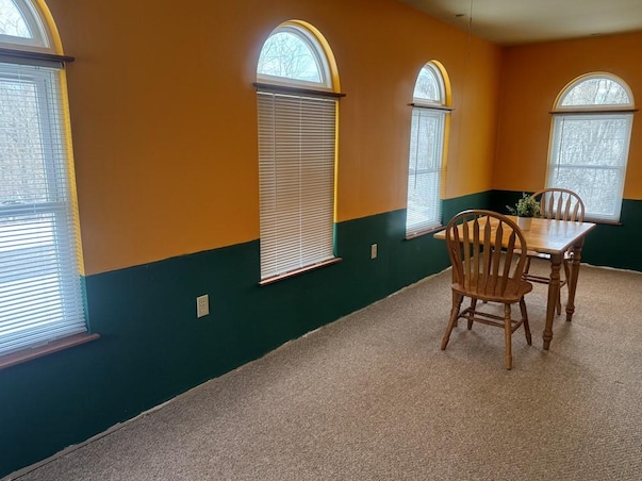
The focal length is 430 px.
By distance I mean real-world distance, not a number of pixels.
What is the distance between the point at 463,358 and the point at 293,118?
72.2 inches

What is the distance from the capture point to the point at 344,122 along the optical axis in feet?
9.91

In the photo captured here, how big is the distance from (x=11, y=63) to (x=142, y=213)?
0.73 m

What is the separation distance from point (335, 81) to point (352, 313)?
5.67ft

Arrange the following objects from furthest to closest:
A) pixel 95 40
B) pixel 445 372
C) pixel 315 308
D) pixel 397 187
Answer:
pixel 397 187
pixel 315 308
pixel 445 372
pixel 95 40

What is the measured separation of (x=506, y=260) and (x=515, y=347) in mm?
806

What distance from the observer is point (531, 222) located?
10.8 ft

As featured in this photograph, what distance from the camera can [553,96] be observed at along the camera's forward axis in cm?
473

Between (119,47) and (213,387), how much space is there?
1.73 metres

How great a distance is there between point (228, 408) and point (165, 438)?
329 mm

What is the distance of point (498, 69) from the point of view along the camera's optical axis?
490 cm

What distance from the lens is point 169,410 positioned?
2.18 m

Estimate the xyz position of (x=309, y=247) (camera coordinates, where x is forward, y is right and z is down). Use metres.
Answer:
(2.98, -0.08, 0.05)

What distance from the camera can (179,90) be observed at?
6.67 feet

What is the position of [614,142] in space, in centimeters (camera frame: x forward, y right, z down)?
(448, 307, -103)

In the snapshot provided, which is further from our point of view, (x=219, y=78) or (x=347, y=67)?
(x=347, y=67)

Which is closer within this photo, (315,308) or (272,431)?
(272,431)

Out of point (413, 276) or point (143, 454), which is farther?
point (413, 276)

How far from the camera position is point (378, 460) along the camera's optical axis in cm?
184

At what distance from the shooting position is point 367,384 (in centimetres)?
241

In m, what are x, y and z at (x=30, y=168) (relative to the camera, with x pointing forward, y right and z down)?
(1.67, -1.11, -0.27)

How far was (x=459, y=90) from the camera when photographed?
4.24 metres

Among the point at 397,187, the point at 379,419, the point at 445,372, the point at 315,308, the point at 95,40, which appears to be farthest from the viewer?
the point at 397,187
